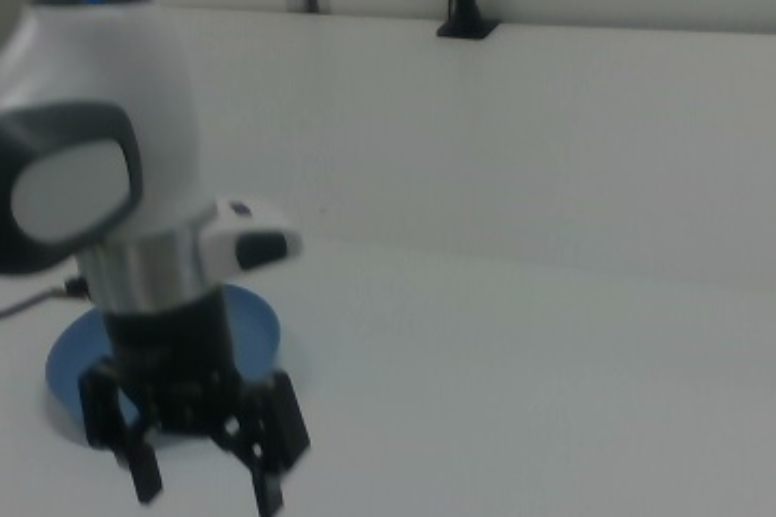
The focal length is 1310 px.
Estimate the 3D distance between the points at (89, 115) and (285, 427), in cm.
23.4
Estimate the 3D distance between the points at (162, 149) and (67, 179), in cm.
7.3
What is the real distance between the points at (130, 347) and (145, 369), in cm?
1.6
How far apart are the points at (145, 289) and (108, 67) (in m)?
0.129
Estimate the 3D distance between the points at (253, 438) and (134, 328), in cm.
11.7
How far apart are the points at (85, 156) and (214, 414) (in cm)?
21.2
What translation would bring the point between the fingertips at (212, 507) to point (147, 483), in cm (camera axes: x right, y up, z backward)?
-4.3, 1.5, -0.7
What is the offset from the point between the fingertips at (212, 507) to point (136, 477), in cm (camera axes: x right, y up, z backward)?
-4.9, 2.0, 0.2
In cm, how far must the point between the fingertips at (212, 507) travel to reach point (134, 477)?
5.5
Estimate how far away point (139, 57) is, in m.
0.682
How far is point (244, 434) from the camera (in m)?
0.809
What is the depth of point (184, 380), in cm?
77.0
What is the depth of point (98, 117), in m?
0.661
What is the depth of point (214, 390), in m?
0.790
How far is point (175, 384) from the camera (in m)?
0.770
